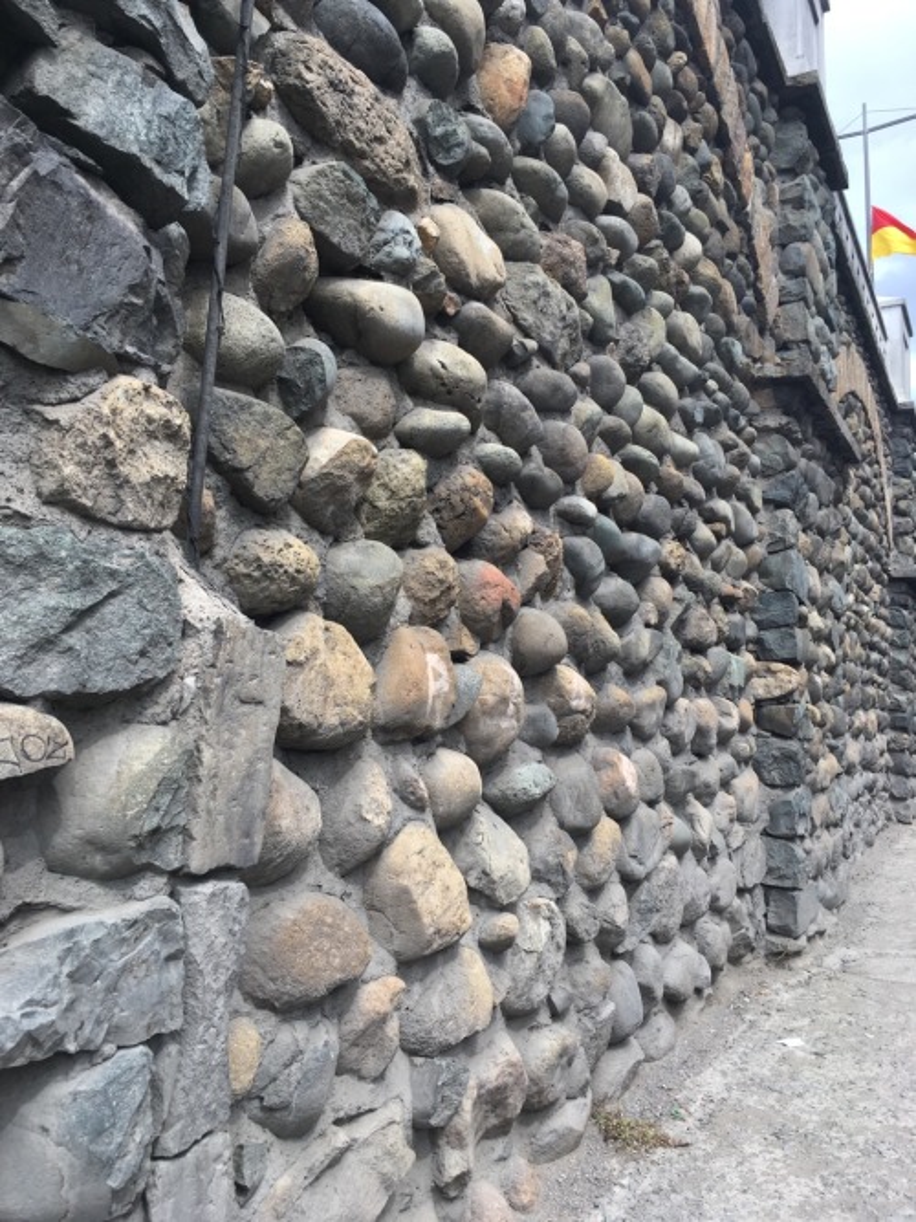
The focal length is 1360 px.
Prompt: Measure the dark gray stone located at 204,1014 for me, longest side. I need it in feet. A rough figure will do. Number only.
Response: 1

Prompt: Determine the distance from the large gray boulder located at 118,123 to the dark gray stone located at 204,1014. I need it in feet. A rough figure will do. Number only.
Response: 4

